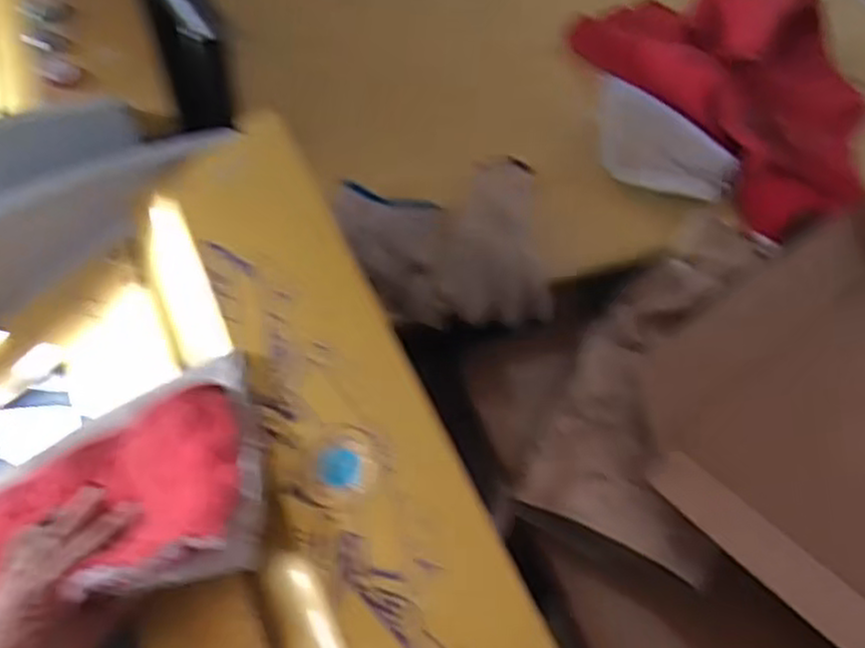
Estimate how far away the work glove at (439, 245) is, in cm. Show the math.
Endpoints: (333, 211), (532, 211)
Physical span ~ 19.0 cm
Span in the image = 532 - 333 = 199 px
Focal length ~ 770 px
Distance = focal length * physical span / span in the image = 770 * 19.0 / 199 = 73.5 cm
